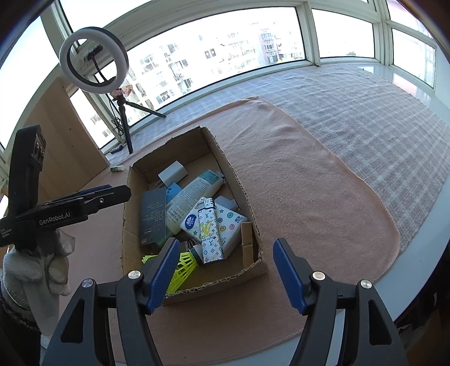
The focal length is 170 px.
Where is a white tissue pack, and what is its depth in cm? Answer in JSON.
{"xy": [228, 222], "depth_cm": 20.2}
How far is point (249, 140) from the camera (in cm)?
33.7
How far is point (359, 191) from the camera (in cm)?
20.4
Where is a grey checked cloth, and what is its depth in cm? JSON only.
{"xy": [351, 118], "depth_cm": 29.6}
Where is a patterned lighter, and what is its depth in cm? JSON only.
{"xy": [209, 234], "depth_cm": 18.9}
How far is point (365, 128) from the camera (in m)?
0.269
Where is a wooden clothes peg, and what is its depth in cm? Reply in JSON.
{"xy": [247, 242], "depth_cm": 18.5}
